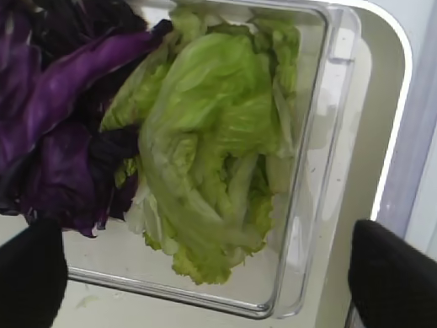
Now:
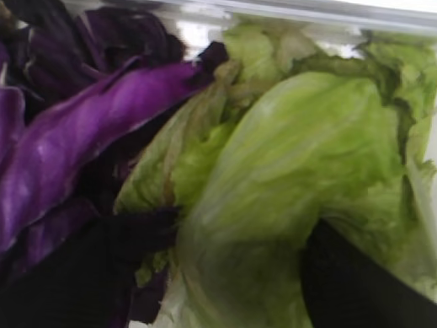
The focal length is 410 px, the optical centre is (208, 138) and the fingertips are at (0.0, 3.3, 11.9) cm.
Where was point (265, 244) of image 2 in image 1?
[190, 138]
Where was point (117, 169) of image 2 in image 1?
[101, 106]
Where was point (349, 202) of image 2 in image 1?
[236, 108]
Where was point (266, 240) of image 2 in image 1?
[187, 131]
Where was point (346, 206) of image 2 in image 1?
[234, 111]
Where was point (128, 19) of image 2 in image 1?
[109, 5]
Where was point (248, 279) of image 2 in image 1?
[181, 160]
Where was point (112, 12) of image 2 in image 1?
[98, 0]
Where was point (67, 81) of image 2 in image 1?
[69, 44]
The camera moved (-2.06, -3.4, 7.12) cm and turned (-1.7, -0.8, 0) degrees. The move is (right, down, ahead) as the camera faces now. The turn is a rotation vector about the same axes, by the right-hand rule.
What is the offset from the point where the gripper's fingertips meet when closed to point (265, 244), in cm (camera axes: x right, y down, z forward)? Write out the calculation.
Match in image 1: (190, 138)
Lens distortion: small
Corrected for the turn = (190, 138) rotated by (1.7, 0.8, 0) degrees = (196, 126)
Disparity in y = 126 − 244 = -118 px
Pixels from centre = 126 − 138 = -12 px
Depth = (focal length × move down − pixels from centre × move ahead) ÷ disparity = (410 × (-3.4) − (-12) × 7.12) ÷ (-118) = (-1394 − (-85.44)) ÷ (-118) = -1308.56 ÷ (-118) = 11.1 cm
Right of the camera = (x − centre x) × depth ÷ focal length = (265 − 208) × 11.1 ÷ 410 = 1.5 cm
Down from the camera = (y − centre y) × depth ÷ focal length = (244 − 138) × 11.1 ÷ 410 = 2.9 cm
From the fingertips = (right, down, depth) − fingertips = (1.5, 2.9, 11.1) − (0.0, 3.3, 11.9) = (1.5, -0.4, -0.8) cm
Between the fingers? yes
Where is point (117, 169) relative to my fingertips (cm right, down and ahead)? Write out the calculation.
Match in image 1: (101, 106)
Lens distortion: small
Corrected for the turn = (101, 106) rotated by (1.7, 0.8, 0) degrees = (107, 94)
Disparity in y = 94 − 169 = -75 px
Pixels from centre = 94 − 138 = -44 px
Depth = (focal length × move down − pixels from centre × move ahead) ÷ disparity = (410 × (-3.4) − (-44) × 7.12) ÷ (-75) = (-1394 − (-313.28)) ÷ (-75) = -1080.72 ÷ (-75) = 14.4 cm
Right of the camera = (x − centre x) × depth ÷ focal length = (117 − 208) × 14.4 ÷ 410 = -3.2 cm
Down from the camera = (y − centre y) × depth ÷ focal length = (169 − 138) × 14.4 ÷ 410 = 1.1 cm
From the fingertips = (right, down, depth) − fingertips = (-3.2, 1.1, 14.4) − (0.0, 3.3, 11.9) = (-3.2, -2.2, 2.5) cm
Between the fingers? no
